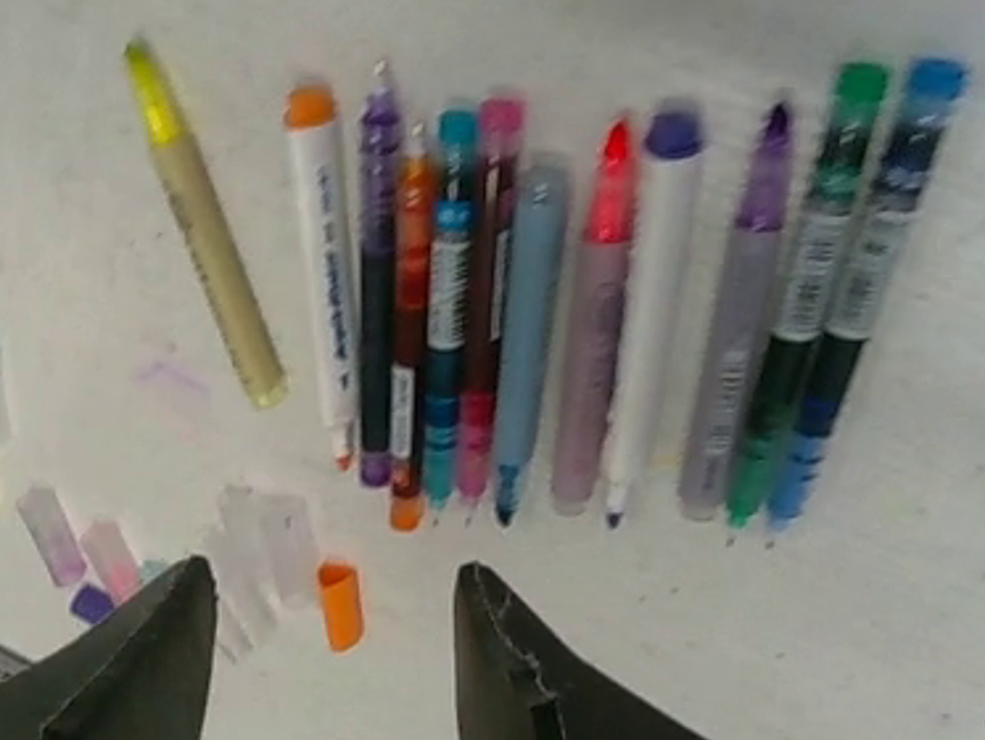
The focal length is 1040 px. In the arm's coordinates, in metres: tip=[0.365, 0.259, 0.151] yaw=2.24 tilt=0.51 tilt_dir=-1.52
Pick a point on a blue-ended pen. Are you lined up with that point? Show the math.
Blue-ended pen: pixel (542, 191)
Going straight down, the gripper lands at: (573, 267)
Offset right in the image ≈ -0.010 m
Offset up in the image ≈ 0.017 m
Image right, in the arm's axes = (cos(yaw), sin(yaw)) = (cos(2.24), sin(2.24)) = (-0.620, 0.784)
Image up, in the arm's axes = (-sin(yaw), cos(yaw)) = (-0.784, -0.620)
Move = offset right × image right + offset up × image up = -0.010 × (-0.620, 0.784) + 0.017 × (-0.784, -0.620) = (-0.007, -0.018) m
New position = tip + move = (0.365, 0.259) + (-0.007, -0.018) = (0.358, 0.241) m
Length of the move = √((-0.007)² + (-0.018)²) = 0.019 m
Lined up (within 0.02 m)? 0.019 < 0.02, so yes
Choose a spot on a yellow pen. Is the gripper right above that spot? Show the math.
Yellow pen: pixel (178, 162)
Going straight down, the gripper lands at: (573, 267)
Offset right in the image ≈ -0.109 m
Offset up in the image ≈ 0.010 m
Image right, in the arm's axes = (cos(yaw), sin(yaw)) = (cos(2.24), sin(2.24)) = (-0.620, 0.784)
Image up, in the arm's axes = (-sin(yaw), cos(yaw)) = (-0.784, -0.620)
Move = offset right × image right + offset up × image up = -0.109 × (-0.620, 0.784) + 0.010 × (-0.784, -0.620) = (0.060, -0.092) m
New position = tip + move = (0.365, 0.259) + (0.060, -0.092) = (0.425, 0.167) m
Length of the move = √(0.060² + (-0.092)²) = 0.110 m
Lined up (within 0.02 m)? 0.110 ≥ 0.02, so no
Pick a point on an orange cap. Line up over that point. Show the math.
Orange cap: pixel (336, 580)
Going straight down, the gripper lands at: (573, 267)
Offset right in the image ≈ -0.068 m
Offset up in the image ≈ -0.126 m
Image right, in the arm's axes = (cos(yaw), sin(yaw)) = (cos(2.24), sin(2.24)) = (-0.620, 0.784)
Image up, in the arm's axes = (-sin(yaw), cos(yaw)) = (-0.784, -0.620)
Move = offset right × image right + offset up × image up = -0.068 × (-0.620, 0.784) + (-0.126) × (-0.784, -0.620) = (0.141, 0.025) m
New position = tip + move = (0.365, 0.259) + (0.141, 0.025) = (0.506, 0.284) m
Length of the move = √(0.141² + 0.025²) = 0.143 m
Lined up already (within 0.02 m)? 0.143 ≥ 0.02, so no
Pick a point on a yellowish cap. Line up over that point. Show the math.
Yellowish cap: pixel (159, 112)
Going straight down, the gripper lands at: (573, 267)
Offset right in the image ≈ -0.114 m
Offset up in the image ≈ 0.022 m
Image right, in the arm's axes = (cos(yaw), sin(yaw)) = (cos(2.24), sin(2.24)) = (-0.620, 0.784)
Image up, in the arm's axes = (-sin(yaw), cos(yaw)) = (-0.784, -0.620)
Move = offset right × image right + offset up × image up = -0.114 × (-0.620, 0.784) + 0.022 × (-0.784, -0.620) = (0.053, -0.103) m
New position = tip + move = (0.365, 0.259) + (0.053, -0.103) = (0.418, 0.156) m
Length of the move = √(0.053² + (-0.103)²) = 0.116 m
Lined up already (within 0.02 m)? 0.116 ≥ 0.02, so no
